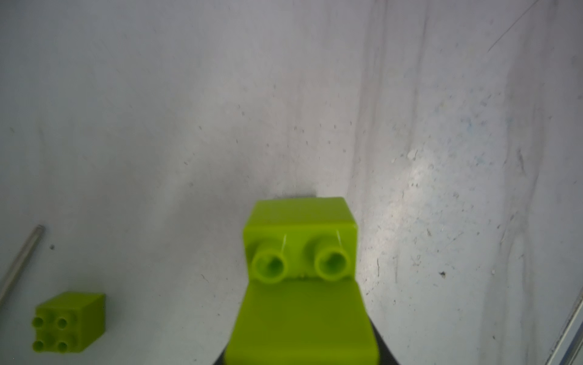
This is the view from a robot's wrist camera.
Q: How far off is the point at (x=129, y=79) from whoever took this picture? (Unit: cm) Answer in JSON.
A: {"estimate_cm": 15.7}
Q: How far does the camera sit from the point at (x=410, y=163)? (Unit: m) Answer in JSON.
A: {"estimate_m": 0.166}
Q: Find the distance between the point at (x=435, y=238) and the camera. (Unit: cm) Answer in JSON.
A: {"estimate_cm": 16.9}
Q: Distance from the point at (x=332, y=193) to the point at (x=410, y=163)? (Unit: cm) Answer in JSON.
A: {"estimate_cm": 6.7}
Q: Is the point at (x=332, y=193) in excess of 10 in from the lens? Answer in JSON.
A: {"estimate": false}
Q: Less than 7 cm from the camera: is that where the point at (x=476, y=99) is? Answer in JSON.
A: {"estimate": false}
